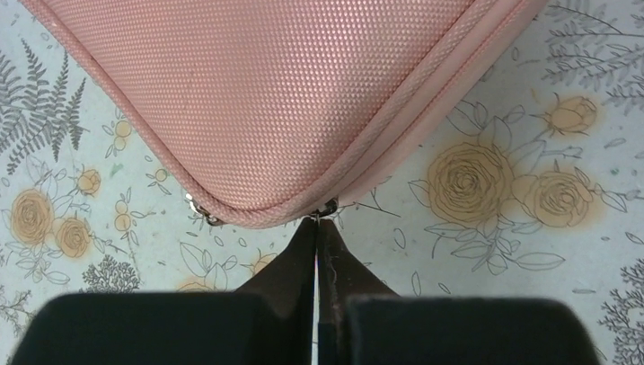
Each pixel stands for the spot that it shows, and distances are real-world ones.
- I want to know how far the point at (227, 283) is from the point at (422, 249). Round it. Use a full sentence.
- The direct distance between the point at (227, 283) and the point at (422, 249) works out to 11 centimetres.
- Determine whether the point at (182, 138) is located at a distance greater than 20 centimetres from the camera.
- No
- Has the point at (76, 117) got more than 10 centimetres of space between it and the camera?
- Yes
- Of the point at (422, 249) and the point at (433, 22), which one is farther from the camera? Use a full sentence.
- Between the point at (433, 22) and the point at (422, 249), the one lying at greater depth is the point at (422, 249).
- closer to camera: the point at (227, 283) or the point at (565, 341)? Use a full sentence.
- Out of the point at (227, 283) and the point at (565, 341), closest to the camera is the point at (565, 341).
